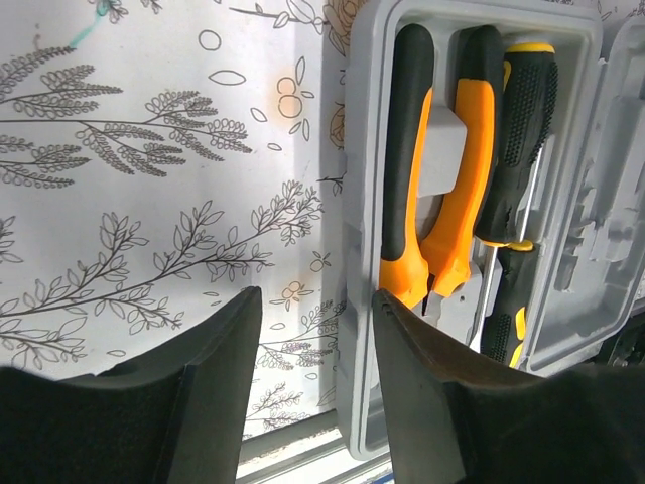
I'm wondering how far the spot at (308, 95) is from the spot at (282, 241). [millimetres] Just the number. 54
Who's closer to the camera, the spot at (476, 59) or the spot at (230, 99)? spot at (230, 99)
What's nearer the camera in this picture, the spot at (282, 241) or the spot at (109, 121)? spot at (109, 121)
